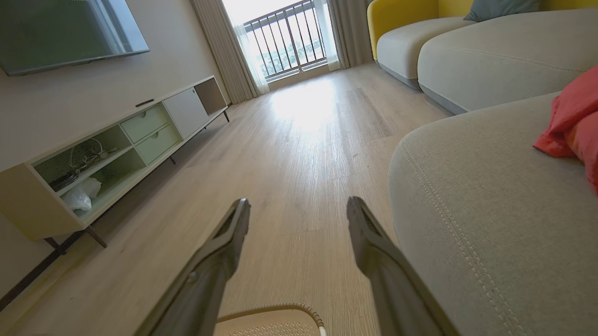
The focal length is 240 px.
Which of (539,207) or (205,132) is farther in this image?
(205,132)

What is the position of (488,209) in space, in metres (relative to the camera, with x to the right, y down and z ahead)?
(0.205, 0.045, 0.263)

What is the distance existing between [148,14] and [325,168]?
2.375 metres

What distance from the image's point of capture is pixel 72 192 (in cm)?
110.9

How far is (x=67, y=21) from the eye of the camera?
139.3cm

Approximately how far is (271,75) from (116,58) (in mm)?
2086

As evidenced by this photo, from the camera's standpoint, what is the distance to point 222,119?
286.8 cm

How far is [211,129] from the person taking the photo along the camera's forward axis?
260.6 cm

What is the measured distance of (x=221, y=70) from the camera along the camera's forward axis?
3331 mm

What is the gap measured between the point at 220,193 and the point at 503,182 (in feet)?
3.861

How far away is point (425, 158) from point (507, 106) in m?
0.181

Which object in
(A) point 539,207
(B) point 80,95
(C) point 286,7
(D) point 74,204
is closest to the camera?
(A) point 539,207

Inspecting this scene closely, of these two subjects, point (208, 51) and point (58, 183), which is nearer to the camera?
point (58, 183)

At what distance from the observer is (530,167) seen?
0.911 ft

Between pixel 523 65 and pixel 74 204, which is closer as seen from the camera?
pixel 523 65

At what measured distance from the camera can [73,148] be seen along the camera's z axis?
1234 mm

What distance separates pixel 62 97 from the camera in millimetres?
1355

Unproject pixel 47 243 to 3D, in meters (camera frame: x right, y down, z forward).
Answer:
(-1.296, 0.391, 1.196)

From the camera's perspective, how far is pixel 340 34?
3.078 metres

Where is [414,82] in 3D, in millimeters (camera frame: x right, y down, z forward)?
(747, -552, 1573)

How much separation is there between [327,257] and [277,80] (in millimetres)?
3165

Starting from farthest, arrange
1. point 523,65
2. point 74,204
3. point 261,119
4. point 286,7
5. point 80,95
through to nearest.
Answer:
1. point 286,7
2. point 261,119
3. point 80,95
4. point 74,204
5. point 523,65

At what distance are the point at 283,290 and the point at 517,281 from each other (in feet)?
1.852
